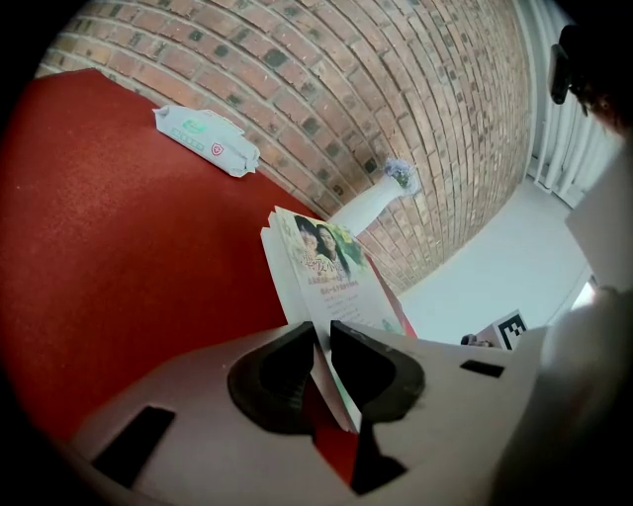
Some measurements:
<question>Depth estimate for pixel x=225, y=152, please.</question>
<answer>181 mm</answer>
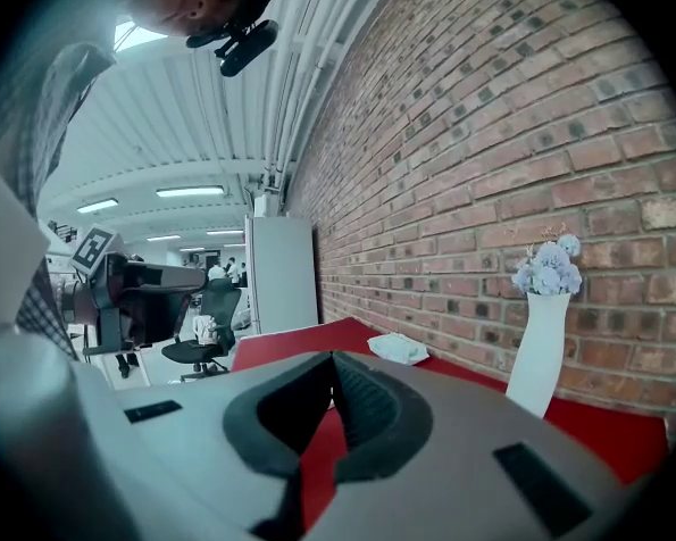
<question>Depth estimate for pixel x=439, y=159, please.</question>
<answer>410 mm</answer>
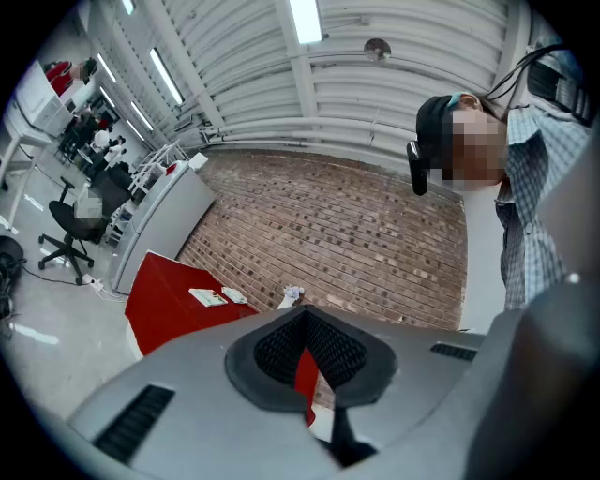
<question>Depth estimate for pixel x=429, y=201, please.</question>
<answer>1075 mm</answer>
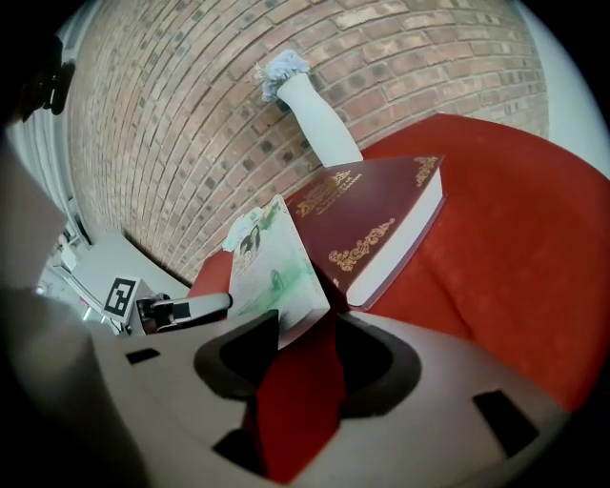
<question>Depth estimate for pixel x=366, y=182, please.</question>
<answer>143 mm</answer>
